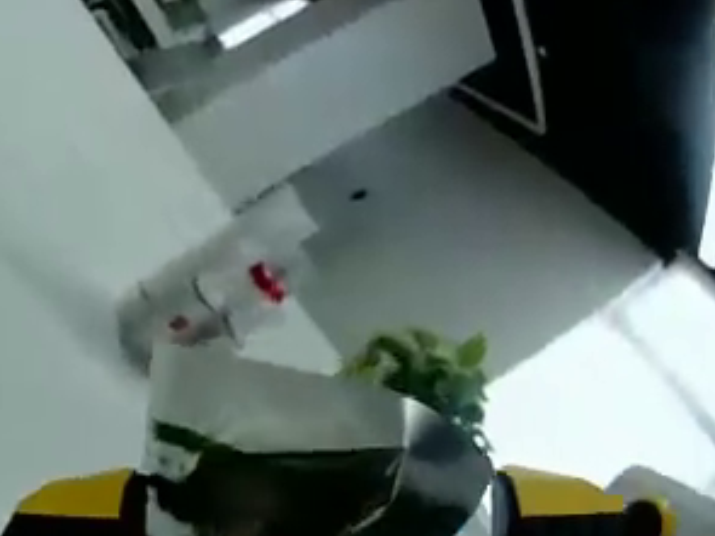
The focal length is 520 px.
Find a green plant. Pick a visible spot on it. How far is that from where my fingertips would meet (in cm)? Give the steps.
Where the fingertips would meet: at (312, 441), depth: about 12.4 cm
Green plant: at (413, 362), depth: about 111.1 cm
Forward = object depth - fingertip depth = 111.1 - 12.4 = 98.7 cm
Right of the fingertips: about 20.5 cm
Down from the fingertips: about 21.4 cm
Straight-line distance = sqrt(forward^2 + right^2 + down^2) = sqrt(98.7^2 + 20.5^2 + 21.4^2) = 103.1 cm
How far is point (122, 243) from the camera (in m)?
0.517
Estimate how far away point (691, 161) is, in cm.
242.6
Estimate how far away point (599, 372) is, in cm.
234.3
